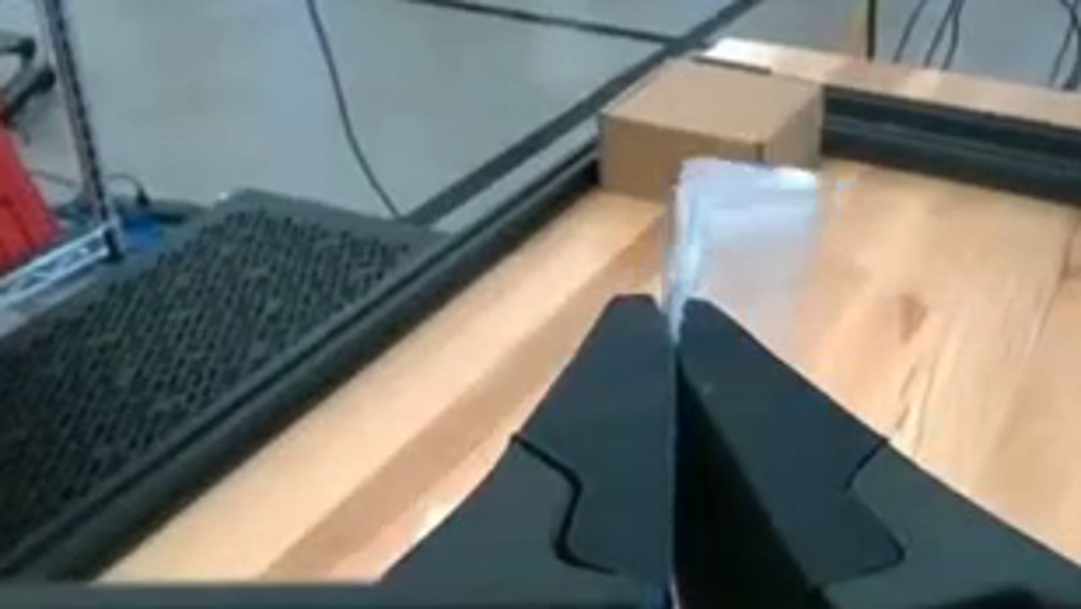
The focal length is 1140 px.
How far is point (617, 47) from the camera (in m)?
3.139
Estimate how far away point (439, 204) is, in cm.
231.9
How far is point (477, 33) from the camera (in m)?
3.267
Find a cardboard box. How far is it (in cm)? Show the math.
Location: (725, 113)
Opposite edges: (603, 129), (820, 129)
Apparent span = 820 − 603 = 217 px
Physical span ≈ 13.5 cm
Distance = focal length × physical span ÷ apparent span = 1140 × 13.5 ÷ 217 = 70.9 cm
